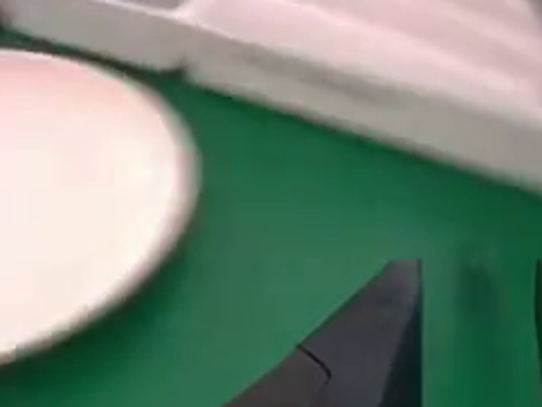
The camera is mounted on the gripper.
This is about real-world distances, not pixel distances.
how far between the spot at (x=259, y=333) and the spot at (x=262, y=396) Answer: Roughly 24.9 cm
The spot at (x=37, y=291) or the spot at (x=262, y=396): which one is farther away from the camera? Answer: The spot at (x=37, y=291)
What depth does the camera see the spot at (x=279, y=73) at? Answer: Roughly 40.1 cm
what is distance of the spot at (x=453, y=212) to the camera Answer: Roughly 36.9 cm
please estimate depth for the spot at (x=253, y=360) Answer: Roughly 30.3 cm
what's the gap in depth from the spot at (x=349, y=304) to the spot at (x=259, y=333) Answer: Roughly 22.6 cm
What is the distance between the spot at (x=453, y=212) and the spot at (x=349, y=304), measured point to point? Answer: Roughly 29.5 cm
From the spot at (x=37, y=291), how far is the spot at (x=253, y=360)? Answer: Roughly 9.0 cm
